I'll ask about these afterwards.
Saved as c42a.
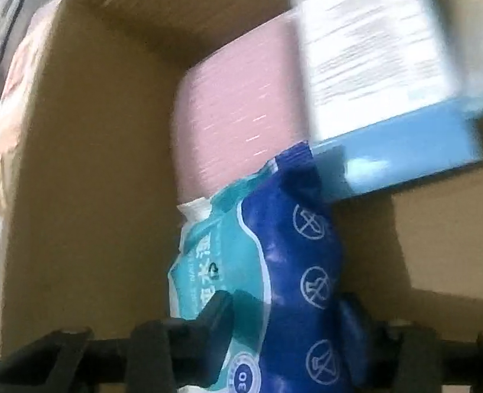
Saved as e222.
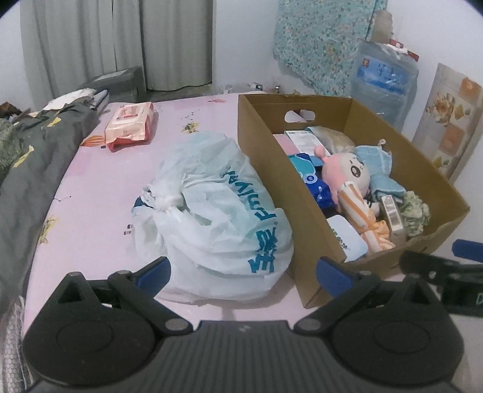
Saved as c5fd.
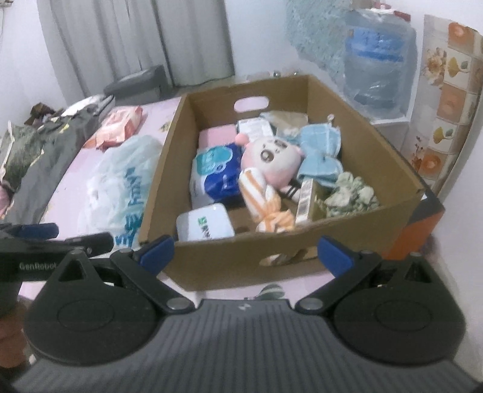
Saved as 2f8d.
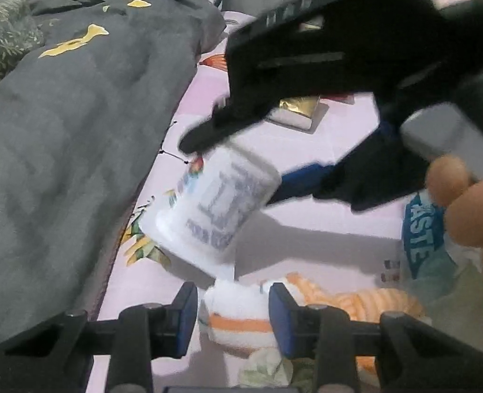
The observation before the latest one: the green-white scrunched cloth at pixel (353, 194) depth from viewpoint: 9.7 in
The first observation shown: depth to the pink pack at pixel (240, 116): 8.5 in
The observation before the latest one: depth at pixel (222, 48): 79.5 in
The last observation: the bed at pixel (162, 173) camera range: 10.6 in
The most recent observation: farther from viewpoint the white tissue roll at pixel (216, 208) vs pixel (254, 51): the white tissue roll at pixel (216, 208)
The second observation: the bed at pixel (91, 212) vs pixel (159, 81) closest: the bed at pixel (91, 212)
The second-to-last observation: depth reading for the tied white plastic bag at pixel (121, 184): 10.5 in
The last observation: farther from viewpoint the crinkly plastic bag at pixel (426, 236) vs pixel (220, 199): the crinkly plastic bag at pixel (426, 236)
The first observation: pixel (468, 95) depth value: 5.4 in
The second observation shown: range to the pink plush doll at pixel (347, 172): 12.5 in
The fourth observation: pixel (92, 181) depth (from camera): 8.9 in
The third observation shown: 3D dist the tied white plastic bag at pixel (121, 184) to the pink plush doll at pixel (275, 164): 8.3 in
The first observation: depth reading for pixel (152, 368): 2.9 in
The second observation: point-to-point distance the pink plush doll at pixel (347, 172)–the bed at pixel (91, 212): 16.9 in
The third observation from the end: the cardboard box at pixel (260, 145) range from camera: 13.2 in
